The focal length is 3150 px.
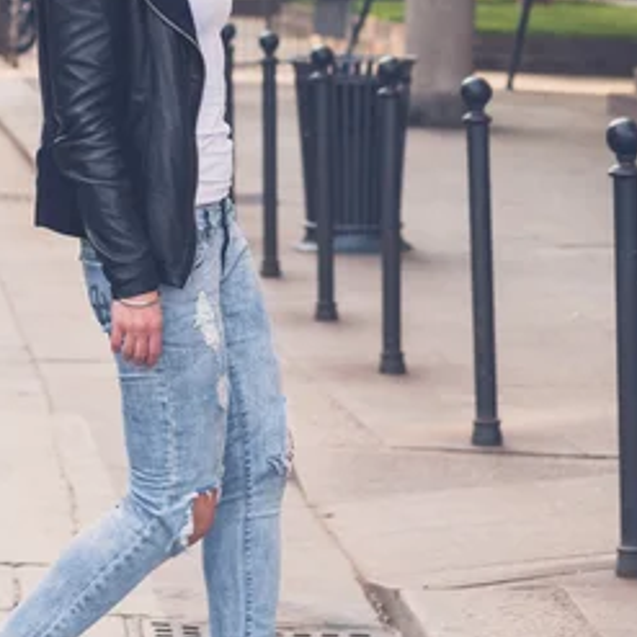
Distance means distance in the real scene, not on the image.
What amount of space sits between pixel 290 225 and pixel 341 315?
3706mm

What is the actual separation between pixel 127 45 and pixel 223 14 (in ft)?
0.58

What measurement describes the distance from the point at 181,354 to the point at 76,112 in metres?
0.42

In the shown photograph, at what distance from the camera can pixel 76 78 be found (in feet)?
16.0

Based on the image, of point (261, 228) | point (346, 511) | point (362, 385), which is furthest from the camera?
point (261, 228)

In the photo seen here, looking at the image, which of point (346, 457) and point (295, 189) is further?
point (295, 189)

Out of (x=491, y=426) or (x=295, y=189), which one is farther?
(x=295, y=189)

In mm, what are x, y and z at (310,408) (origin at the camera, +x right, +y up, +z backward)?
(-25, -284, -9952)

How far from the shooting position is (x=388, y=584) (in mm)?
7302

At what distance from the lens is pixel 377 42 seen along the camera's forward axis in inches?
1300

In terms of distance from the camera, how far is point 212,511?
5.09 meters

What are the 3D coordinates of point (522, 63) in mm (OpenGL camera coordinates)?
(1995, 2503, -30986)

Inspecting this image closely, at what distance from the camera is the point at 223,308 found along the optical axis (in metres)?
5.10

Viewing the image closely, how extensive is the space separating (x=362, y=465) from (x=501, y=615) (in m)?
2.17

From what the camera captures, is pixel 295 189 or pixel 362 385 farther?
pixel 295 189

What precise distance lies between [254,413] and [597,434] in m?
4.37

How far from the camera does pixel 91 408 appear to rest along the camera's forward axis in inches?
394

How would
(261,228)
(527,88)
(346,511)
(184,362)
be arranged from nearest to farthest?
(184,362) → (346,511) → (261,228) → (527,88)

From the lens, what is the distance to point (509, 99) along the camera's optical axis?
2704cm

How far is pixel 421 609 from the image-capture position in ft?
22.4

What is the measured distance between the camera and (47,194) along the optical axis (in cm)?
504

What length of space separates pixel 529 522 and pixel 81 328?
429cm

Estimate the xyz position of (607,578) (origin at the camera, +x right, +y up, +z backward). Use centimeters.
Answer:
(65, -59, -717)
